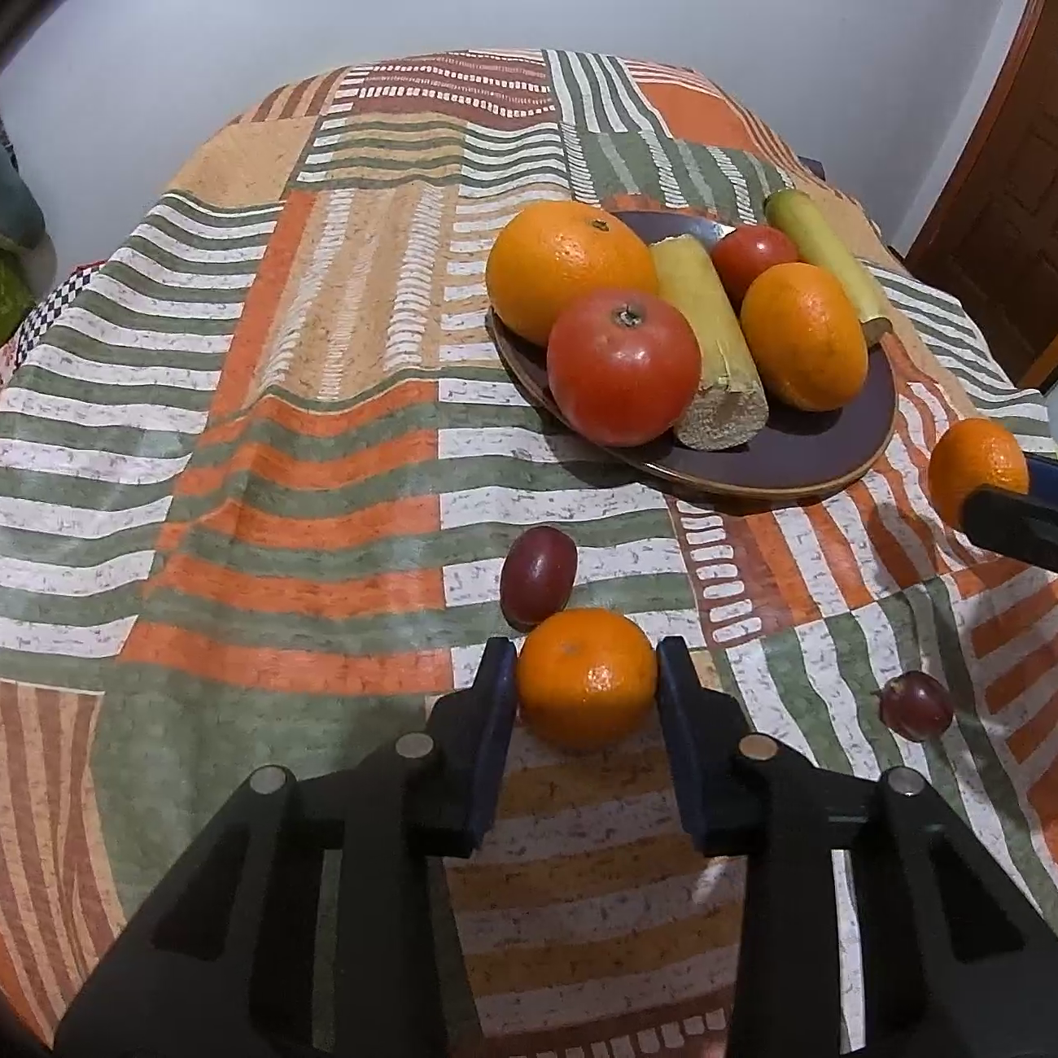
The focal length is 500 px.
Q1. Sweeping a ruler's edge top-to-bottom across the picture, which object does it meet first, the dark brown fruit at (539, 567) or the red tomato at (621, 351)? Return JSON.
A1. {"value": "the red tomato"}

Q2. Would the plate at (806, 453) have to move leftward in the picture to reach its centre? Return JSON.
A2. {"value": "yes"}

Q3. Reading the image from its top edge downward, does the red tomato at (621, 351) come after the dark brown fruit at (539, 567)? Return JSON.
A3. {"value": "no"}

Q4. If the plate at (806, 453) slid sideways at a constant speed, which way, left or right, would get it out of the photo sooner? Return JSON.
A4. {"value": "right"}

